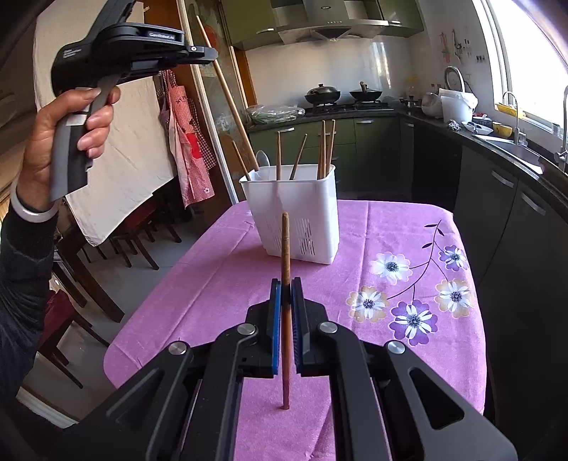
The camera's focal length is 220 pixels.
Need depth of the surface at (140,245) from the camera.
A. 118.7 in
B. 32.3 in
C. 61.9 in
C.
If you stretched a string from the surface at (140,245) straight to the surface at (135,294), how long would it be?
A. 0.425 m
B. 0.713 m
A.
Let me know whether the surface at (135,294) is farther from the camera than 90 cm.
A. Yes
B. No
A.
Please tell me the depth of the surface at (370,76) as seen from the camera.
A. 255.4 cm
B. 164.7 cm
B.
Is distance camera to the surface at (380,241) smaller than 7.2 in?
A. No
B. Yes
A.
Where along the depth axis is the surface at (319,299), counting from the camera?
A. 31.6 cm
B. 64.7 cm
A.
